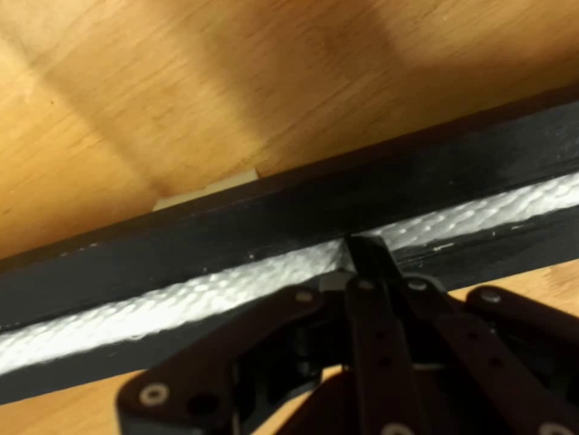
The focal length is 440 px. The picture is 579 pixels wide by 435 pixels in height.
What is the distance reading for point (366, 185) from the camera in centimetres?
15.6

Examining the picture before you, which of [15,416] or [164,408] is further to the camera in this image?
[15,416]

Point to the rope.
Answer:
(110, 322)

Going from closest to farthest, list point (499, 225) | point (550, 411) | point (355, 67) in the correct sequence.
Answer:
point (550, 411)
point (499, 225)
point (355, 67)

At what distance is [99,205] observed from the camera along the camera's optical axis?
21.9 centimetres

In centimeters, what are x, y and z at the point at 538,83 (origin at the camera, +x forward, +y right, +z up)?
(19.4, 10.8, 5.8)

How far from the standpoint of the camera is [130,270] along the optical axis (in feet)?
0.558

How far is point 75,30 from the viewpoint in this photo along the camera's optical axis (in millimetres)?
176

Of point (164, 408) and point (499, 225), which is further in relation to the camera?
point (499, 225)

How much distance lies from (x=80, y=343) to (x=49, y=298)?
26 millimetres

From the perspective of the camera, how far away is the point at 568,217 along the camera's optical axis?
0.540 ft

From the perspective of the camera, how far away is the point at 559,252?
17.3 centimetres

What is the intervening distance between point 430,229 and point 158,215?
10.3 cm

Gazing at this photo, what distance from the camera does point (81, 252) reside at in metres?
0.165

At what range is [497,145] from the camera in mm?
149

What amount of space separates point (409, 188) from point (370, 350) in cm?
7.9

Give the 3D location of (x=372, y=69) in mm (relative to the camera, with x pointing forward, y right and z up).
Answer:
(188, 35, 63)

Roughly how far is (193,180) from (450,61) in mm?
126
